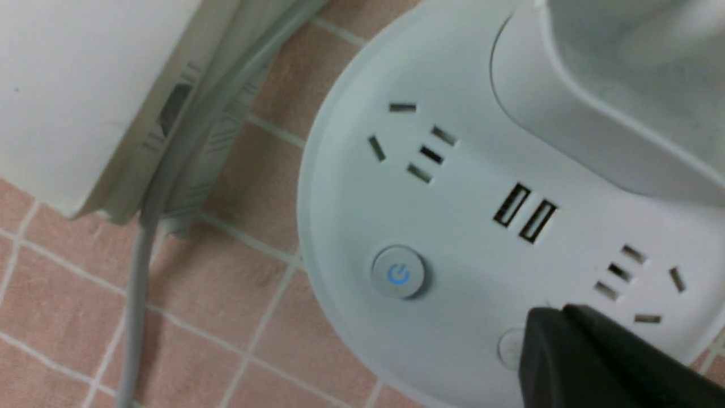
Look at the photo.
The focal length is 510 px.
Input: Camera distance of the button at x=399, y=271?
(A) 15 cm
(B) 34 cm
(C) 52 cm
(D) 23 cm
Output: A
